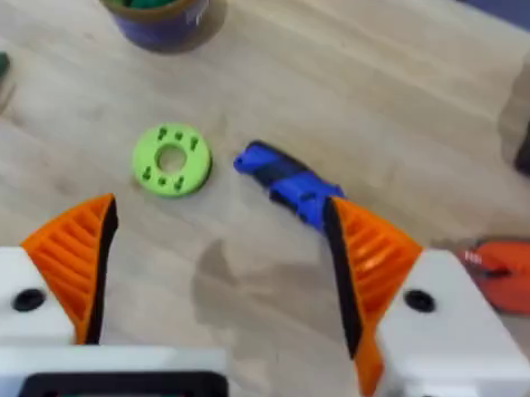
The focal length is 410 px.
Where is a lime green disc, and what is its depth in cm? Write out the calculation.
Pixel: (174, 184)
Edges: (133, 160), (210, 160)
Size in the image = 210 - 133 = 77 px
True size ≈ 8.9 cm
Distance = focal length × true size / size in the image = 410 × 8.9 / 77 = 47.4 cm
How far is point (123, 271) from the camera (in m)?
0.466
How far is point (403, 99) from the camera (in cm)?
49.1
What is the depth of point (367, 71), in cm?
49.9
